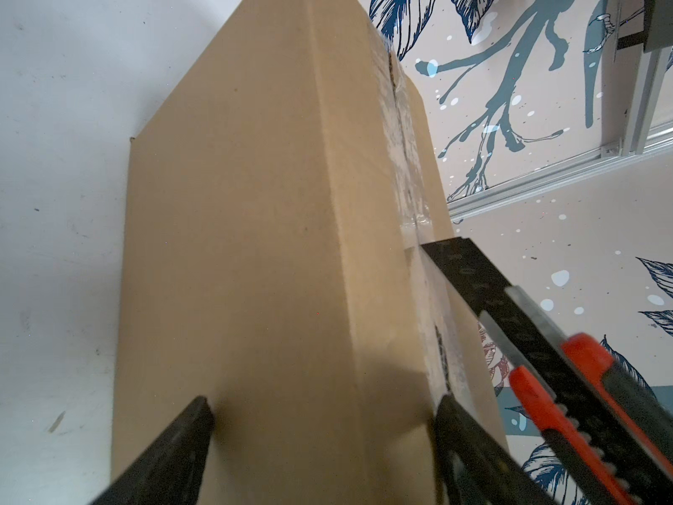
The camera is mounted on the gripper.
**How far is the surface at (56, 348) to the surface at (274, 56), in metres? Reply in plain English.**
In the real scene, the surface at (56, 348) and the surface at (274, 56) are separated by 0.169 m, point to point.

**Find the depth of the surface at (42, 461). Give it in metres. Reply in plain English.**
The estimated depth of the surface at (42, 461) from the camera is 0.125 m.

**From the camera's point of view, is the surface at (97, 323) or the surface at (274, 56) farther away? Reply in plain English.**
Between the surface at (97, 323) and the surface at (274, 56), the one that lies farther from the camera is the surface at (97, 323).

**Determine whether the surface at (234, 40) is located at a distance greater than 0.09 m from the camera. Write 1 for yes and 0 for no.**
1

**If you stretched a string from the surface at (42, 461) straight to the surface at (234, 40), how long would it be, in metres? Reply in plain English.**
The distance separating the surface at (42, 461) and the surface at (234, 40) is roughly 0.204 m.

